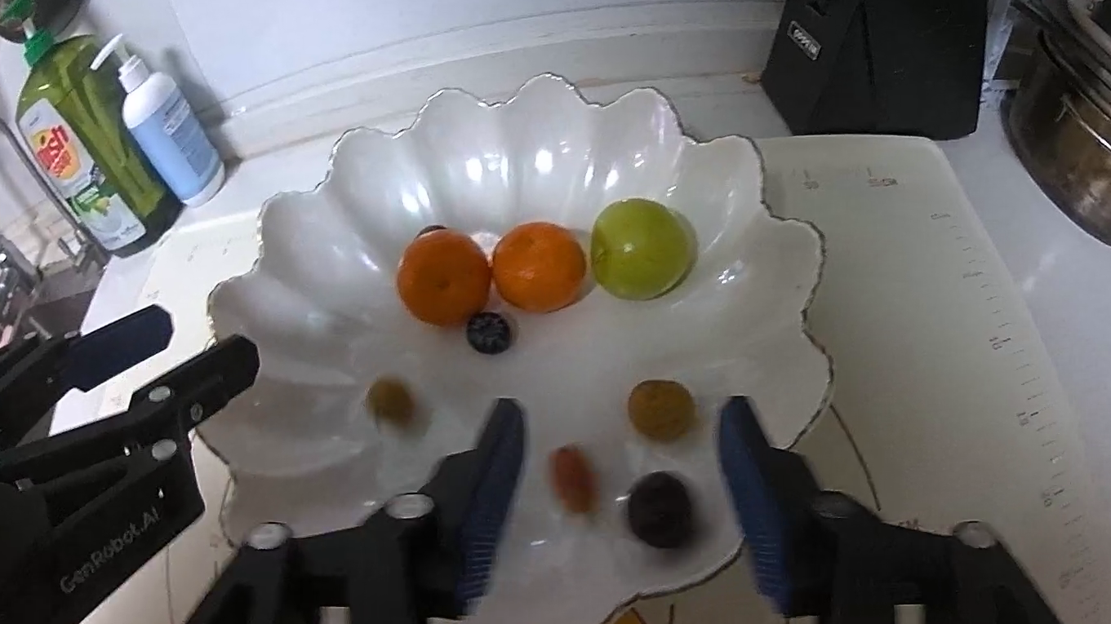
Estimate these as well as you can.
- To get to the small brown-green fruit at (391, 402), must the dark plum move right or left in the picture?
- Left.
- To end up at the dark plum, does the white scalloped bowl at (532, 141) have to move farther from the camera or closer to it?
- Closer.
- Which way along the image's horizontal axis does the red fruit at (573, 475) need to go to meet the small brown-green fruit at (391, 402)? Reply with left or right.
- Left.
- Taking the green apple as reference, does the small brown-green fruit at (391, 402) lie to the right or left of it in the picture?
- Left.
